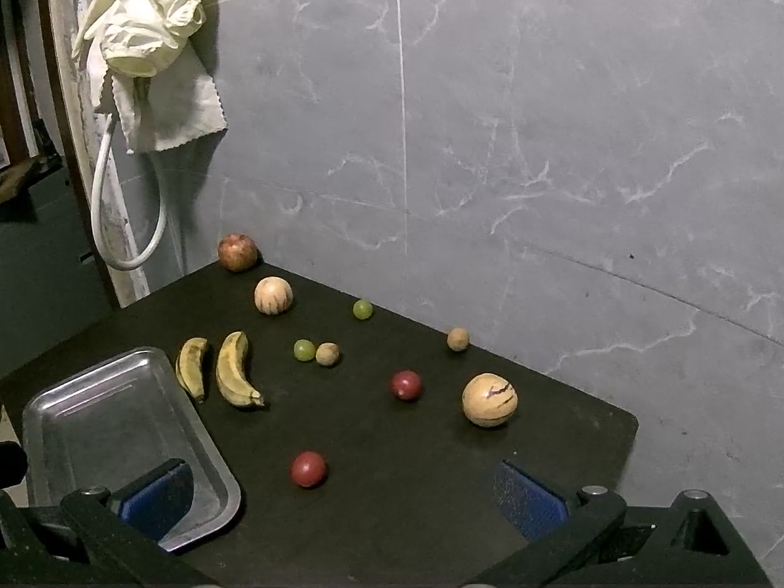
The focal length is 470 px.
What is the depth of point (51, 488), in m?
0.400
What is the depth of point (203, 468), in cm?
42.0
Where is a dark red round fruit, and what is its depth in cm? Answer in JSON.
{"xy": [308, 468], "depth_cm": 39.2}
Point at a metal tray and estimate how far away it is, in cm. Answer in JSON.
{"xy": [121, 417], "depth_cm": 48.4}
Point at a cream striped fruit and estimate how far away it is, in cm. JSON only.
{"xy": [488, 395], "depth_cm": 41.3}
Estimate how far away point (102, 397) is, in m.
0.513
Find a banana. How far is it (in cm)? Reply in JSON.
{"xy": [229, 372], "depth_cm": 48.5}
